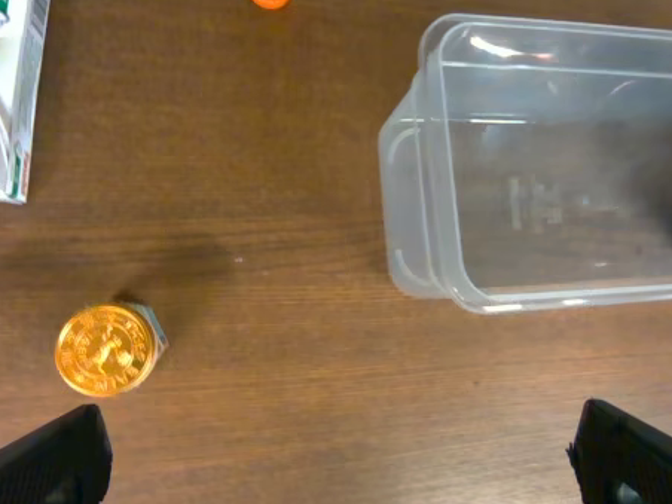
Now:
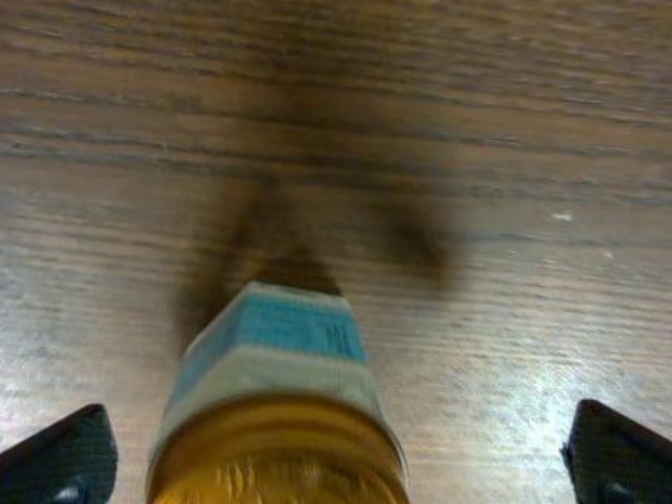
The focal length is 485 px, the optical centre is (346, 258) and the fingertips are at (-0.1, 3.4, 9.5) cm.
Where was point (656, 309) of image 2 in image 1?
[297, 295]
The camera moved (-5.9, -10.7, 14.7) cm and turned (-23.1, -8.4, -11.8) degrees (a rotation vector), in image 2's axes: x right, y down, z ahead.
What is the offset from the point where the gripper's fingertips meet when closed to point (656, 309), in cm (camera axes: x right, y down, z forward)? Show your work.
Match in image 1: (297, 295)
Lens distortion: small
Without the rotation = (297, 295) rotated by (23.1, 8.4, 11.8) degrees = (382, 91)
Shift in x = 382 - 656 = -274 px
Pixels from centre = 382 - 346 = 36 px
Depth = (focal length × move right - pixels from centre × move ahead) / shift = (485 × (-5.9) - 36 × 14.7) / (-274) = (-2861.5 - 529.2) / (-274) = -3390.7 / (-274) = 12.4 cm
Right of the camera = (x - centre x) × depth / focal length = (656 - 346) × 12.4 / 485 = 7.9 cm
Down from the camera = (y - centre y) × depth / focal length = (309 - 258) × 12.4 / 485 = 1.3 cm
From the fingertips = (right, down, depth) - fingertips = (7.9, 1.3, 12.4) - (-0.1, 3.4, 9.5) = (8.0, -2.1, 2.9) cm
Between the fingers? no
